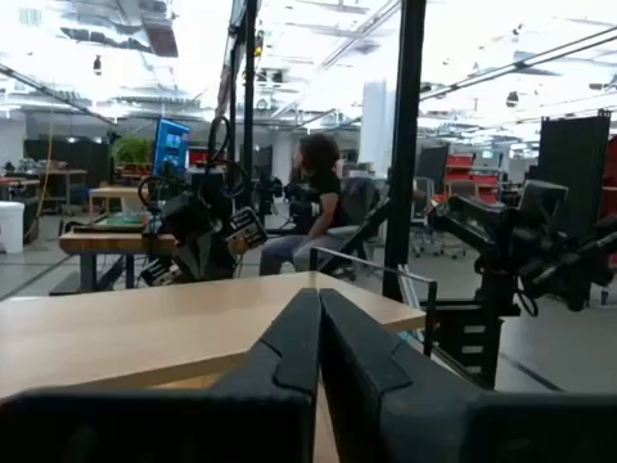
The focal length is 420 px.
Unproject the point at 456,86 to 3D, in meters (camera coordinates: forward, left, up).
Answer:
(4.808, -1.673, 1.637)

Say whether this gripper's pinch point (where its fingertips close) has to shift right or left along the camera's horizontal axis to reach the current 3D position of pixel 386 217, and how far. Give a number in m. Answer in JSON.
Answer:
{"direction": "right", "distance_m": 0.145}

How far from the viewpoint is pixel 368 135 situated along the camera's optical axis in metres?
5.105

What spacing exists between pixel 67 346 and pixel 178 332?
82 mm

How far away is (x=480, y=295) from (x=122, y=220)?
169.3cm

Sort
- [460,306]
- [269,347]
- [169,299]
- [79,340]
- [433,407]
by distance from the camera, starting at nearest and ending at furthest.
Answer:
1. [433,407]
2. [269,347]
3. [79,340]
4. [169,299]
5. [460,306]

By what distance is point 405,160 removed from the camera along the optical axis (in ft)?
2.610

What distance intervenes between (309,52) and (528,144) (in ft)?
9.651

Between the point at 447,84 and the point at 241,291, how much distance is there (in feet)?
16.262

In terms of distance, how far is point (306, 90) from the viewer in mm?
5073

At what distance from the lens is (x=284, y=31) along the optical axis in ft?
15.568

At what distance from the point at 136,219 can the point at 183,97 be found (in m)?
3.564

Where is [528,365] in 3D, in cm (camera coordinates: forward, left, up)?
(274.6, -141.9, -86.7)

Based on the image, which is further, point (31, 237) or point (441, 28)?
point (31, 237)

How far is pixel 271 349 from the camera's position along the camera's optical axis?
0.231ft

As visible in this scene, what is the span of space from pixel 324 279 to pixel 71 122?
562.3cm

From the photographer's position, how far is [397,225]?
0.816m

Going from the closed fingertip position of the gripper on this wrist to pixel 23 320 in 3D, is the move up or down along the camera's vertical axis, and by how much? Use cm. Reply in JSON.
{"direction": "down", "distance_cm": 5.5}

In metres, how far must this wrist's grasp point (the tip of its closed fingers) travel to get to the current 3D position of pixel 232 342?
0.242

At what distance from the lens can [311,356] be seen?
0.068 metres

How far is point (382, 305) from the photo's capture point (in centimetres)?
45.2

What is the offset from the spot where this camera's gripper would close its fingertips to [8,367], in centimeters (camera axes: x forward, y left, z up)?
(14.8, 20.0, -6.9)

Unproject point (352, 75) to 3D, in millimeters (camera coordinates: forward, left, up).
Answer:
(5068, -529, 1885)

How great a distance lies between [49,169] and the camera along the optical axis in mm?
5026

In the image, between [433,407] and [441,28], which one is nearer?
[433,407]

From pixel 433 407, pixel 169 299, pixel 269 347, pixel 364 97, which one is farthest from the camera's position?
pixel 364 97

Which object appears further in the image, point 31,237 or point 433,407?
point 31,237
